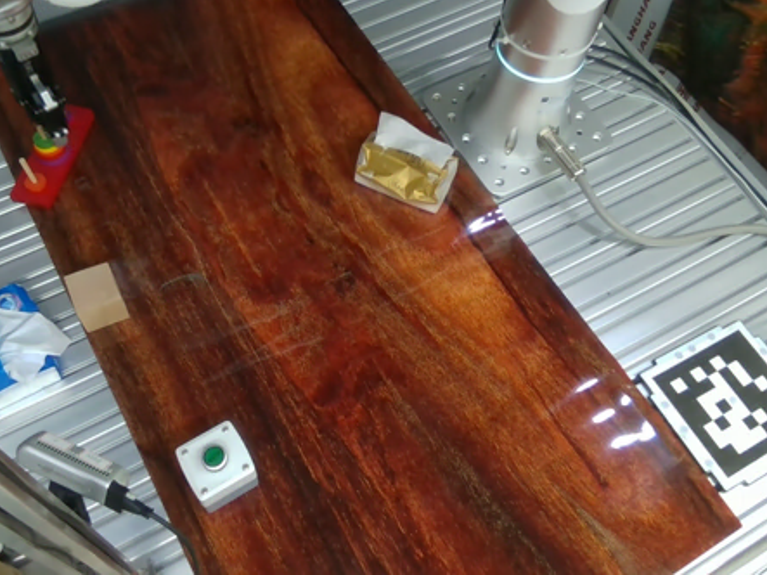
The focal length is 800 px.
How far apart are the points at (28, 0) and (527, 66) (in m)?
0.634
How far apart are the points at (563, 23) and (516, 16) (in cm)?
6.3
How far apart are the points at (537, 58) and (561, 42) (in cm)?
3.9
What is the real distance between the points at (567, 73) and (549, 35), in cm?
9.1
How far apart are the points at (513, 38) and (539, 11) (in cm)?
6.9
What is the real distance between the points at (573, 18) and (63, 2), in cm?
59.7
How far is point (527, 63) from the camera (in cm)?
106.3
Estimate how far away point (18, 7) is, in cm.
93.9
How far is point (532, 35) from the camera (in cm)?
102.3
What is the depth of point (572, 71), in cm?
108.8
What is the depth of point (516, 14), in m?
1.023
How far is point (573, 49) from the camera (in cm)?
103.9
